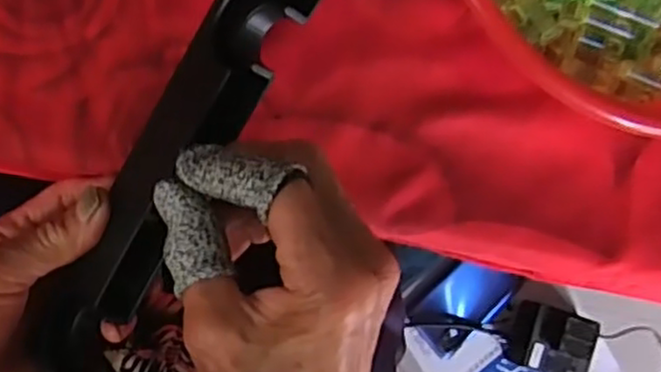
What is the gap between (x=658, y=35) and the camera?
1.260ft

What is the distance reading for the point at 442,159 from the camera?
0.350m

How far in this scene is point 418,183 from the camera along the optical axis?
1.133 ft

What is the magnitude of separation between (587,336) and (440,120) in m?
0.546

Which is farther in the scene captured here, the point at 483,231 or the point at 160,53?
the point at 483,231

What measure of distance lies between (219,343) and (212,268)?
0.086ft

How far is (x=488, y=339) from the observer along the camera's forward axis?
0.825m

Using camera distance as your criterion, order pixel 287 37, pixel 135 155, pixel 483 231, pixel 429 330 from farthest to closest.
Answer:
pixel 429 330 → pixel 483 231 → pixel 287 37 → pixel 135 155

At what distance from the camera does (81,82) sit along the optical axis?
290mm

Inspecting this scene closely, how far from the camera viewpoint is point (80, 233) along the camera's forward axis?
0.279 meters

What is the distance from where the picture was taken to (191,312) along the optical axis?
0.242 m

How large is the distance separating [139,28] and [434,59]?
140 mm

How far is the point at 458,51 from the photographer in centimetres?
35.3

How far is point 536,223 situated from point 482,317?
467 mm

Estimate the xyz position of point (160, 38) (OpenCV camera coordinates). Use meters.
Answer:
(-0.076, -0.066, 0.304)

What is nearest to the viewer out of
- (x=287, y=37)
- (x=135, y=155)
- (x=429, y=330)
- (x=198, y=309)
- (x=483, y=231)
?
(x=198, y=309)

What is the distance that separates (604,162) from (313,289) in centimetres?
21.1

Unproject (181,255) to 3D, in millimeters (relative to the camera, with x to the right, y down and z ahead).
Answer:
(-53, 25, 245)

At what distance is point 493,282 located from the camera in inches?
31.33

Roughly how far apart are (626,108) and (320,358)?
0.222 metres

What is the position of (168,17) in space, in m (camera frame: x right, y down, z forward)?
(-0.073, -0.075, 0.306)

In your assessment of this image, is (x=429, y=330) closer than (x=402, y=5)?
No

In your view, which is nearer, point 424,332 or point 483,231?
point 483,231
